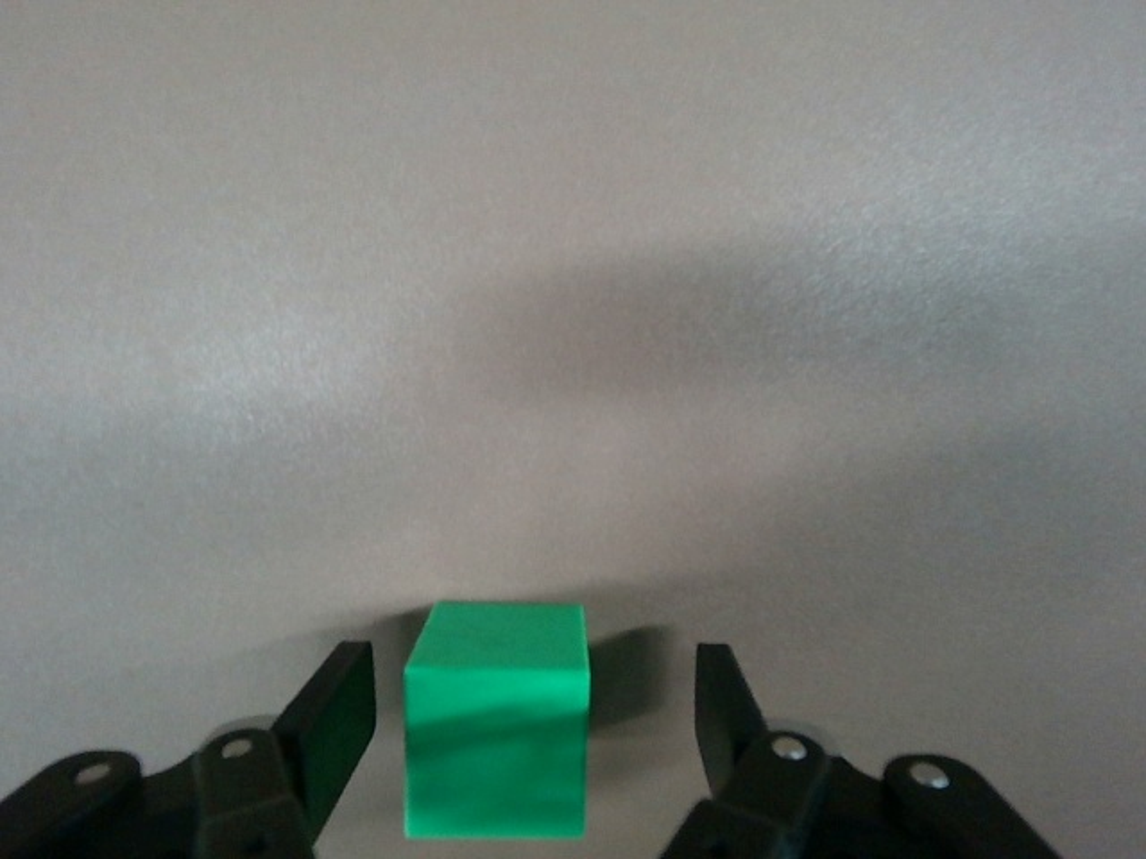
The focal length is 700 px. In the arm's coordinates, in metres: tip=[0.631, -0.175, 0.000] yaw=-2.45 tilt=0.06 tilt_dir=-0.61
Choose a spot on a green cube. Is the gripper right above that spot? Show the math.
Green cube: at (498, 745)
Where the gripper would land: (534, 699)
Gap right in the image ≈ -0.005 m
Gap up in the image ≈ 0.002 m
Image right, in the arm's axes = (cos(yaw), sin(yaw)) = (cos(-2.45), sin(-2.45)) = (-0.770, -0.638)
Image up, in the arm's axes = (-sin(yaw), cos(yaw)) = (0.638, -0.770)
Move = gap right * image right + gap up * image up = -0.005 * (-0.770, -0.638) + 0.002 * (0.638, -0.770) = (0.005, 0.002) m
Goal = tip + move = (0.631, -0.175) + (0.005, 0.002) = (0.636, -0.173) m
Length of the move = sqrt(0.005^2 + 0.002^2) = 0.005 m
Lined up (within 0.02 m)? 0.005 < 0.02, so yes
